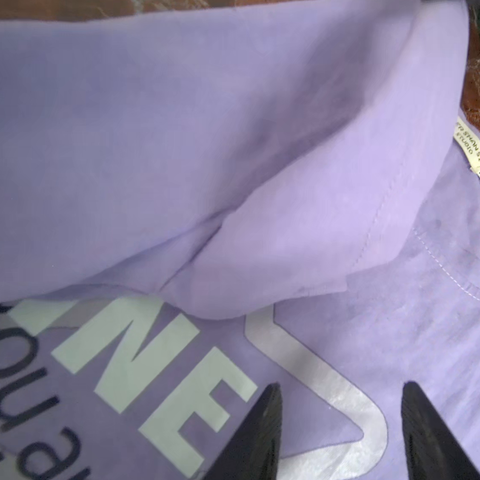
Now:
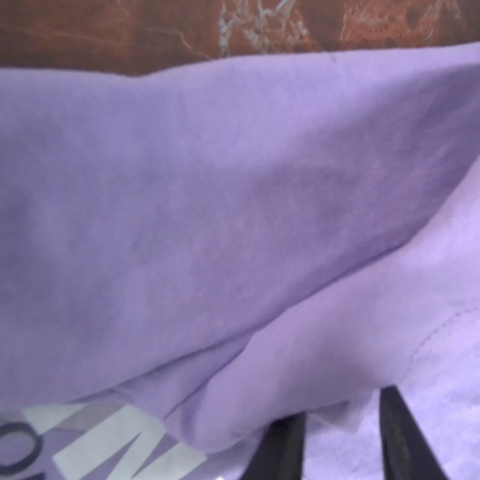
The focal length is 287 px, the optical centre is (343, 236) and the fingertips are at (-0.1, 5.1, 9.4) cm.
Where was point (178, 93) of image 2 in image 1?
[116, 34]
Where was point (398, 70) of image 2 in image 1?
[286, 16]
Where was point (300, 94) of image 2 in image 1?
[213, 36]
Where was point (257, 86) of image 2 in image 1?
[176, 31]
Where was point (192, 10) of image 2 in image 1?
out of view
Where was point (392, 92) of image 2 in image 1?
[285, 32]
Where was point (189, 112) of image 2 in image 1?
[127, 47]
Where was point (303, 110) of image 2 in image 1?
[218, 47]
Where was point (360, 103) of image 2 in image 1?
[263, 41]
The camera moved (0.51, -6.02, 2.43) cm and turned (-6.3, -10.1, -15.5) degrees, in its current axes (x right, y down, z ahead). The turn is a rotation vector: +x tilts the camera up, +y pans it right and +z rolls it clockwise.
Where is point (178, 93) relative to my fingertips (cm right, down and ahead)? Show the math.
Match in image 1: (116, 34)
Lens distortion: small
With the camera's turn undone = (116, 34) rotated by (6.3, 10.1, 15.5) degrees = (234, -41)
Parallax in y = -41 - 93 = -134 px
Pixels from centre = -41 - 236 = -277 px
Depth = (focal length · move down - pixels from centre · move ahead) / parallax = (287 · (-6.02) - (-277) · 2.43) / (-134) = (-1727.74 - (-673.11)) / (-134) = -1054.63 / (-134) = 7.9 cm
Right of the camera ≈ -4.6 cm
Down from the camera ≈ -3.7 cm
Offset = (right, down, depth) - fingertips = (-4.6, -3.7, 7.9) - (-0.1, 5.1, 9.4) = (-4.5, -8.8, -1.5) cm
Is that point where the fingertips would close? no
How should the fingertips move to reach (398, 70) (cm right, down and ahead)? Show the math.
Match in image 1: (286, 16)
Lens distortion: small, but non-square pixels can throw off triangulation
Depth ≈ 10.5 cm
Right of the camera ≈ 2.0 cm
Down from the camera ≈ -5.7 cm
Offset = (right, down, depth) - fingertips = (2.0, -5.7, 10.5) - (-0.1, 5.1, 9.4) = (2.1, -10.8, 1.1) cm
Is that point where the fingertips would close? no
